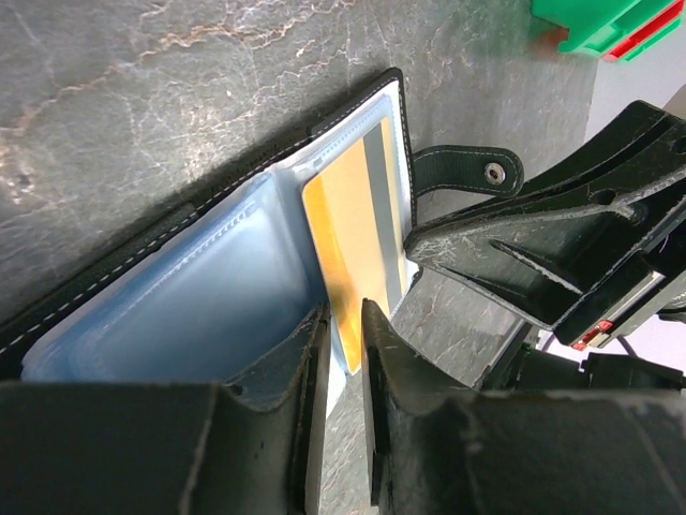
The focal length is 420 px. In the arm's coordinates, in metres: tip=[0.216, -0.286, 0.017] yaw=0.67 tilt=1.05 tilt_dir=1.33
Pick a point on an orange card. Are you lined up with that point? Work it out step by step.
Orange card: at (343, 237)
Where the gripper would land if it went straight down: (334, 311)
Offset right in the picture ≈ 0.003 m
Offset up in the picture ≈ 0.027 m
Picture right, in the arm's axes = (cos(yaw), sin(yaw)) = (cos(0.67), sin(0.67)) = (0.784, 0.621)
Picture up, in the arm's axes = (-sin(yaw), cos(yaw)) = (-0.621, 0.784)
Move = offset right · picture right + offset up · picture up = 0.003 · (0.784, 0.621) + 0.027 · (-0.621, 0.784) = (-0.014, 0.023) m
Target = tip + move = (0.216, -0.286) + (-0.014, 0.023) = (0.202, -0.263) m
Length of the move = √((-0.014)² + 0.023²) = 0.027 m
Lined up (within 0.02 m)? 0.027 ≥ 0.02, so no
